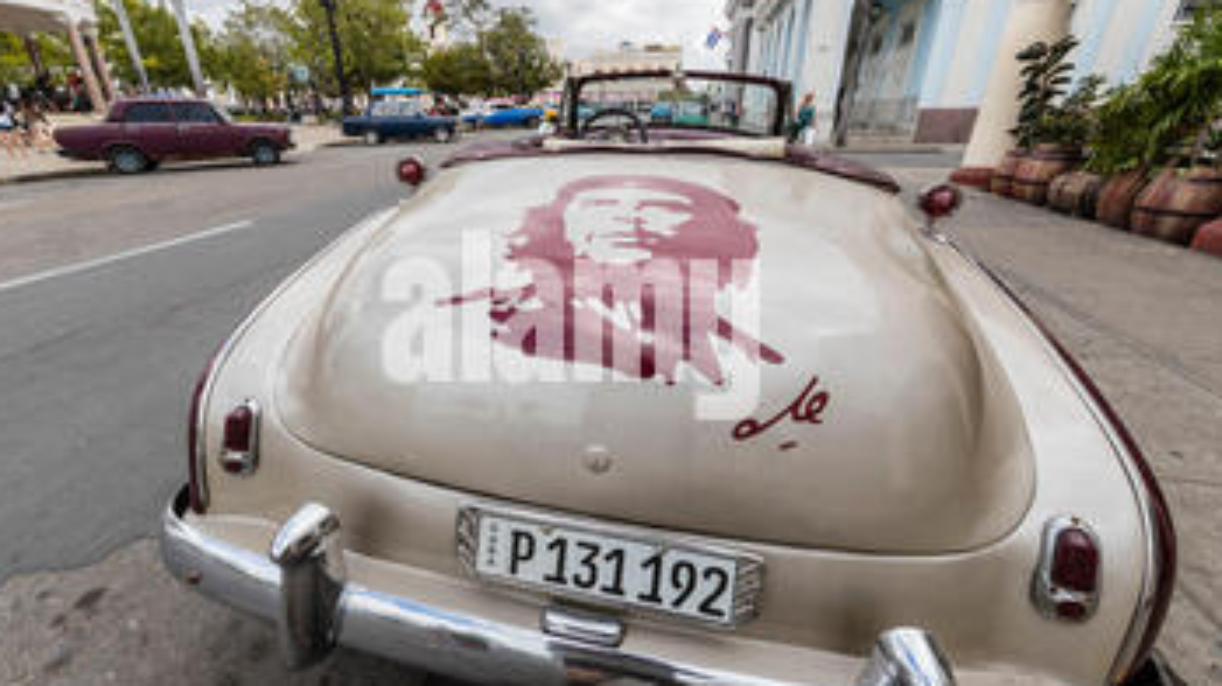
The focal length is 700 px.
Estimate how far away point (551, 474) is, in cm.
125.1
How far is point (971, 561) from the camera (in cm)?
116.9
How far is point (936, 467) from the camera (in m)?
1.182
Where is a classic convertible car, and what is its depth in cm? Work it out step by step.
Position in the image: (695, 460)
Endpoints: (225, 348), (1171, 579)
Size in pixels = √((1171 - 225)² + (579 - 348)²) = 974 px
Physical size ≈ 175.1 cm
Distance = focal length · physical size / size in pixels = 700 · 175.1 / 974 = 125.8 cm
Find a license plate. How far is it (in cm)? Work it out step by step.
Position in the image: (611, 568)
Endpoints: (460, 537), (754, 596)
Size in pixels = √((754 - 460)² + (596 - 537)²) = 300 px
Physical size ≈ 53.5 cm
Distance = focal length · physical size / size in pixels = 700 · 53.5 / 300 = 124.8 cm
